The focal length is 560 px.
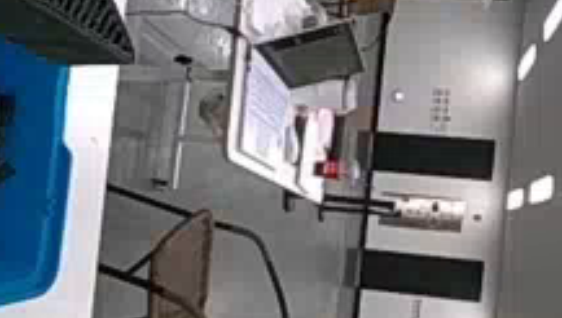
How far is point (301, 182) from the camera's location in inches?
75.94

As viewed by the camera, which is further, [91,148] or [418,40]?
[418,40]

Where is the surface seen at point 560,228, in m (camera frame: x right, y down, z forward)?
(3.142, 0.779, 5.990)

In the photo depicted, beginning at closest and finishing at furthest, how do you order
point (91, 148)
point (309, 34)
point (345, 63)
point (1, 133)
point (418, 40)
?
1. point (1, 133)
2. point (91, 148)
3. point (309, 34)
4. point (345, 63)
5. point (418, 40)

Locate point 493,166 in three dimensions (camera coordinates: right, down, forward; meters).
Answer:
(3.474, 0.125, 8.913)

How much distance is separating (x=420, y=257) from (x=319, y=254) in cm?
331.0

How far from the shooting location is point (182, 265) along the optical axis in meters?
1.73

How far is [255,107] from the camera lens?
134.5 cm

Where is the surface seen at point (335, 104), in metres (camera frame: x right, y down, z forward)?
(0.169, -0.162, 1.715)

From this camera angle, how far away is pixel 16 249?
458 mm

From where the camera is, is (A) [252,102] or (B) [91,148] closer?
(B) [91,148]

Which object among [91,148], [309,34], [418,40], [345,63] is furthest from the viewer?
[418,40]

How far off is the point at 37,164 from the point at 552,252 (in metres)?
6.74

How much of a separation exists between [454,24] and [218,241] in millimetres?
6716

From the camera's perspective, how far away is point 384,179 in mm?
9471

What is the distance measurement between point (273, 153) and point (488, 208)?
824.0 centimetres

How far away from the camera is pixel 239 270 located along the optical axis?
3.95m

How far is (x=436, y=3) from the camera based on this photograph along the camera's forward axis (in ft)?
29.23

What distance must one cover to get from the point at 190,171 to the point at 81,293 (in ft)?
7.52

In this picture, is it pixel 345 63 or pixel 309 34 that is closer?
pixel 309 34

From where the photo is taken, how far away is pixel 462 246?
9225mm

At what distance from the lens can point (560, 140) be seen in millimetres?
6418

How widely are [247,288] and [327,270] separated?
354.5cm
